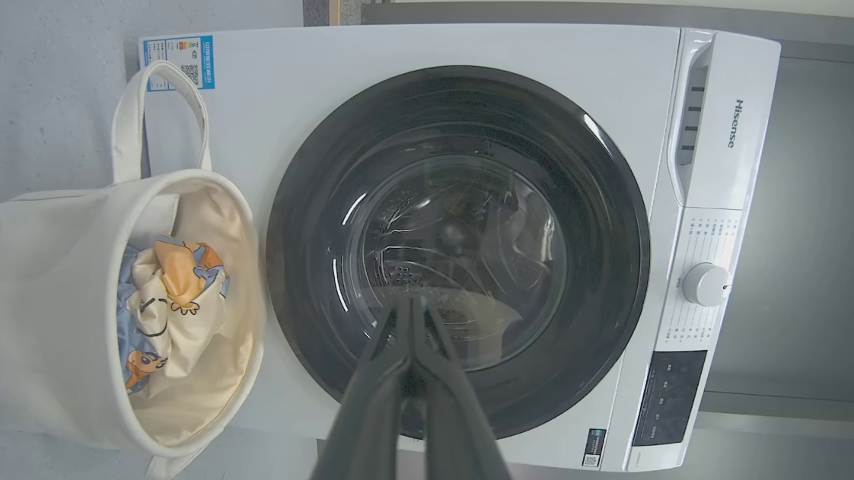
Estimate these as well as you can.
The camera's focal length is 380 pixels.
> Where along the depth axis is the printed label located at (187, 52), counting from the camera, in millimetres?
491 mm
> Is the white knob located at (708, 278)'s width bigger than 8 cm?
no
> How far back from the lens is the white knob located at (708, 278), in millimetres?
467 mm
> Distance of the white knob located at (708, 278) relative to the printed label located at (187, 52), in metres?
0.741 m
